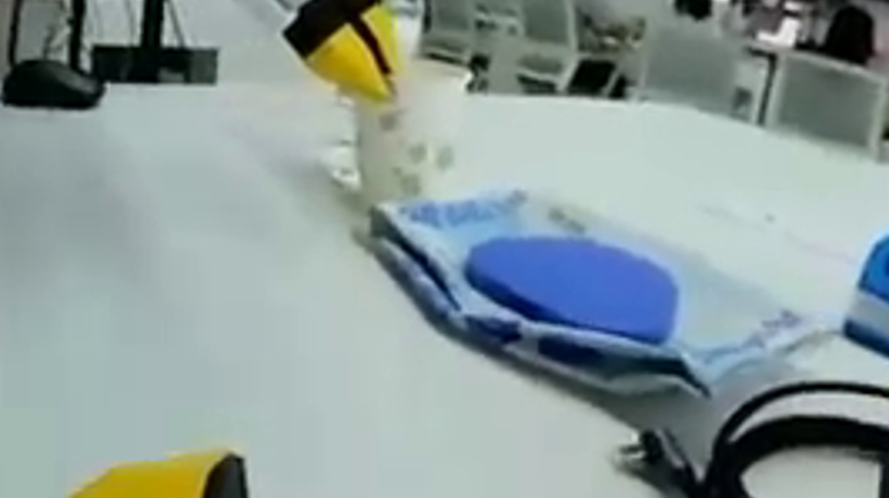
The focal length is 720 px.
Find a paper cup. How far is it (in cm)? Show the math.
Location: (406, 138)
Opposite edges: (355, 133), (456, 133)
Span in pixels = 456 - 355 = 101 px
Physical span ≈ 5.9 cm
Distance from the camera = focal length × physical span / span in pixels = 720 × 5.9 / 101 = 42.1 cm
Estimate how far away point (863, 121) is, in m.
2.563
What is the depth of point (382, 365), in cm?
25.0
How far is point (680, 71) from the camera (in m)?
3.402
